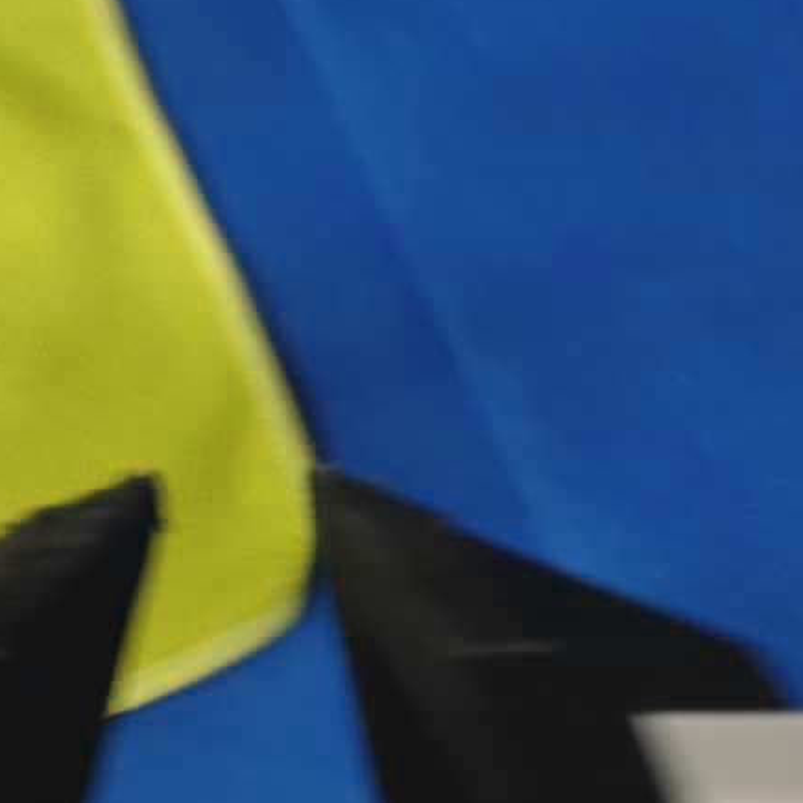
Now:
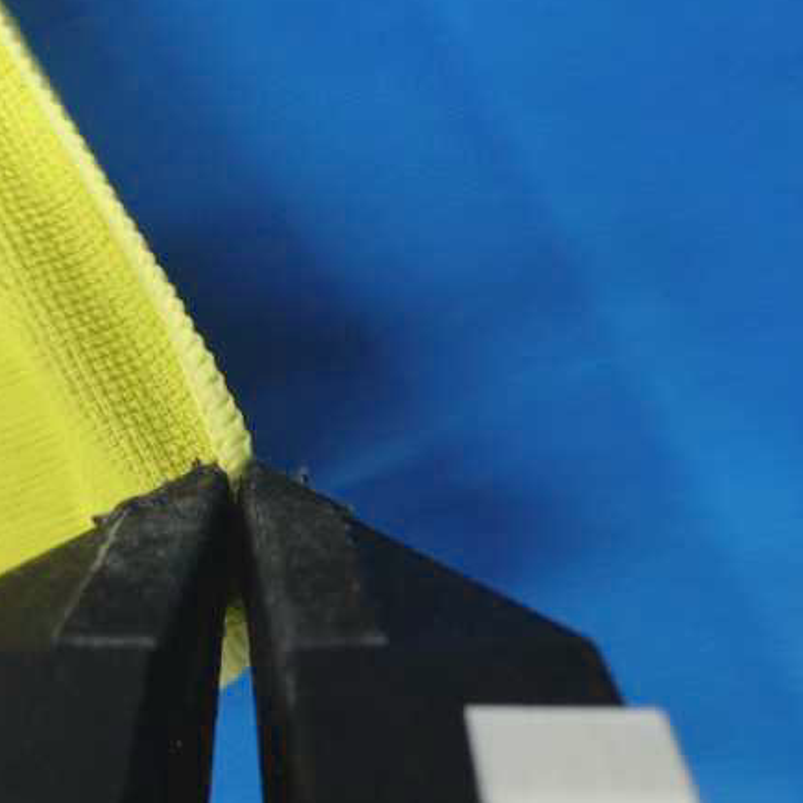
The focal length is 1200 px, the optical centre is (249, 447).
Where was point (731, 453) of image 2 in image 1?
[602, 532]
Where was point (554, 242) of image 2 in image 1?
[466, 372]
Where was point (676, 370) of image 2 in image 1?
[559, 469]
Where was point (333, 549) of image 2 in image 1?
on the gripper
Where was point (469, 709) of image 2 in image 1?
on the gripper
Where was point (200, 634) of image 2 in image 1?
on the gripper
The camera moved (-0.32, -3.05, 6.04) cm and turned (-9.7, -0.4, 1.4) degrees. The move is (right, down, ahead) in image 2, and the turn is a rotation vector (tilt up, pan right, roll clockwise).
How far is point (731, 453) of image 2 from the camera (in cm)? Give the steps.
Same point in image 1: (602, 532)
Lens distortion: small
Corrected for the turn = (602, 532) rotated by (9.7, 0.4, -1.4) degrees = (612, 319)
Parallax in y = 319 − 453 = -134 px
Pixels from centre = 319 − 447 = -128 px
Depth = (focal length × move down − pixels from centre × move ahead) ÷ parallax = (1200 × (-3.05) − (-128) × 6.04) ÷ (-134) = (-3660 − (-773.12)) ÷ (-134) = -2886.88 ÷ (-134) = 21.5 cm
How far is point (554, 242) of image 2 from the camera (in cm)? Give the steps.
Same point in image 1: (466, 372)
Lens distortion: small
Corrected for the turn = (466, 372) rotated by (9.7, 0.4, -1.4) degrees = (476, 158)
Parallax in y = 158 − 242 = -84 px
Pixels from centre = 158 − 447 = -289 px
Depth = (focal length × move down − pixels from centre × move ahead) ÷ parallax = (1200 × (-3.05) − (-289) × 6.04) ÷ (-84) = (-3660 − (-1745.56)) ÷ (-84) = -1914.44 ÷ (-84) = 22.8 cm
